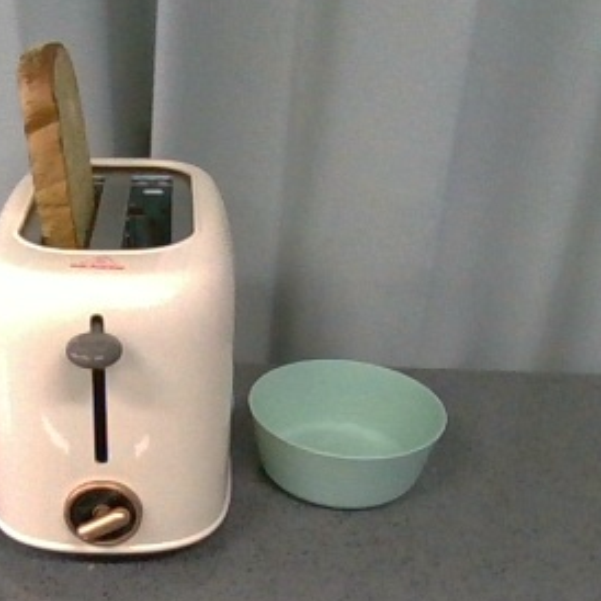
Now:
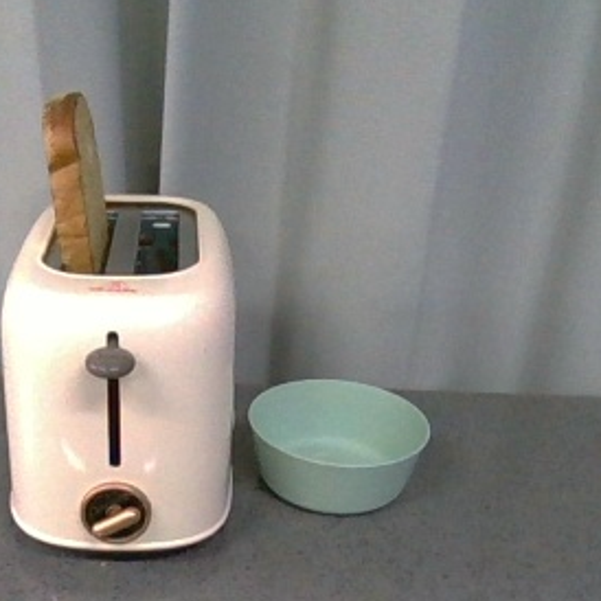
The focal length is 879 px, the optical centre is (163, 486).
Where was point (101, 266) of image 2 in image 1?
[86, 238]
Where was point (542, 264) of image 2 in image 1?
[565, 233]
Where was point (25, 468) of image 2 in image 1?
[3, 464]
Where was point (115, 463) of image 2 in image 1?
[101, 460]
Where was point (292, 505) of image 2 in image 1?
[297, 498]
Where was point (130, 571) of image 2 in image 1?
[120, 574]
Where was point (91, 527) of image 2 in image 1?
[76, 529]
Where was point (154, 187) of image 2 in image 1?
[145, 150]
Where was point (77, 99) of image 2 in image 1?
[57, 50]
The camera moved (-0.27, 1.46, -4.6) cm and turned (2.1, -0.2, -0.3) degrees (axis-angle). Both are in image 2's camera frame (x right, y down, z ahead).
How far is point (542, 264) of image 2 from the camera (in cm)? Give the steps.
In image 1: (565, 233)
Lens distortion: small
Corrected for the turn = (565, 233) rotated by (-2.1, 0.2, 0.3) degrees = (566, 269)
Disparity in x = 566 - 542 = 24 px
Pixels from centre = 566 - 163 = 403 px
Depth = (focal length × move right - pixels from centre × move ahead) / disparity = (879 × (-0.27) - 403 × (-4.6)) / 24 = (-237.33 - (-1853.8)) / 24 = 1616.47 / 24 = 67.4 cm
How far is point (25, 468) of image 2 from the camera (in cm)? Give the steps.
In image 1: (3, 464)
Lens distortion: small
Corrected for the turn = (3, 464) rotated by (-2.1, 0.2, 0.3) degrees = (6, 495)
Disparity in y = 495 - 468 = 27 px
Pixels from centre = 495 - 486 = 9 px
Depth = (focal length × move down - pixels from centre × move ahead) / disparity = (879 × 1.46 - 9 × (-4.6)) / 27 = (1283.34 - (-41.4)) / 27 = 1324.74 / 27 = 49.1 cm
